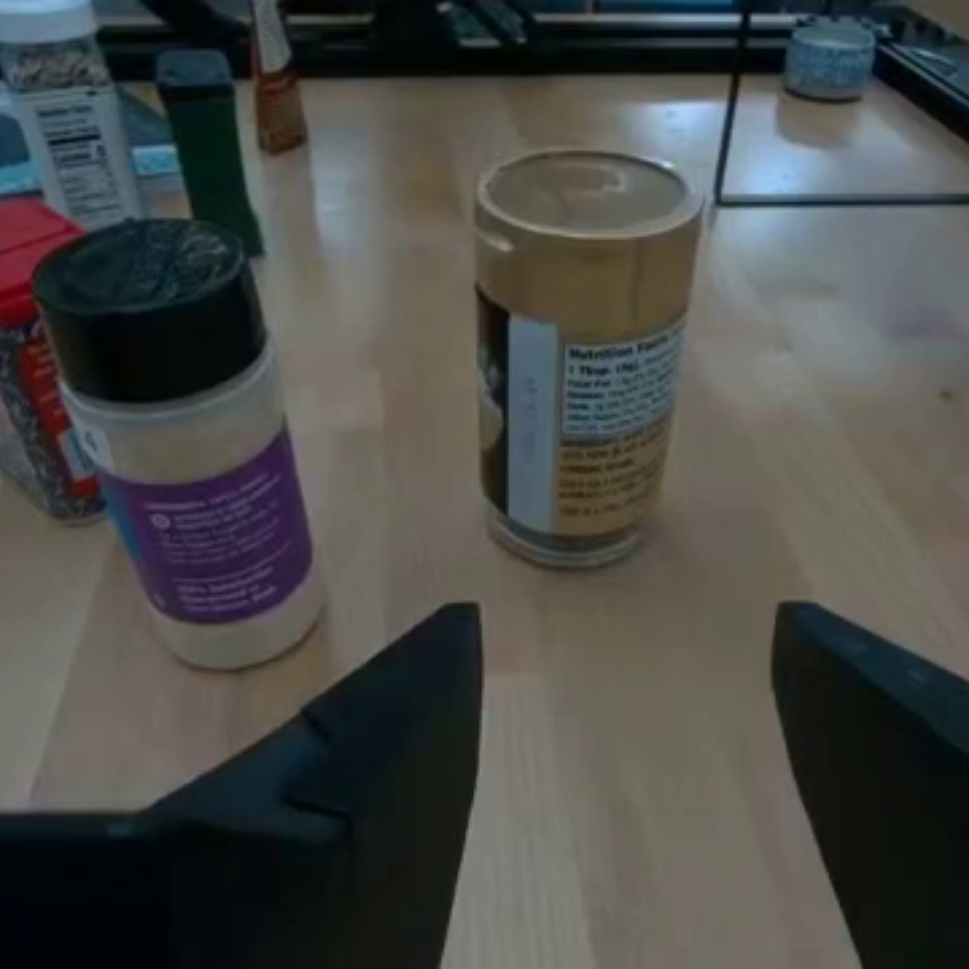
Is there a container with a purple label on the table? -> Yes, a container on the left has a purple label.
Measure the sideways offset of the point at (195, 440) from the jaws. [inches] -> It's 3.4 inches to the left.
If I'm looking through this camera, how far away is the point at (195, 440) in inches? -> Estimated at 7.3 inches.
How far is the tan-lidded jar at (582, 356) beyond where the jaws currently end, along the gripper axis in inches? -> The tan-lidded jar at (582, 356): 5.0 inches.
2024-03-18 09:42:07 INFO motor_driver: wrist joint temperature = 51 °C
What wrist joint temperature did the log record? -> The log recorded a wrist joint temperature of 51 °C.
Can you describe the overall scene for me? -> A black gripper reaches over a light wooden tabletop with several food or seasoning containers standing on it. Most of them are grouped on the left, while one stands by itself near the middle. Dark equipment runs along the back, and a small patterned blue-and-white round object sits at the upper right.
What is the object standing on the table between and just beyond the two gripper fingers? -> A jar with a tan lid
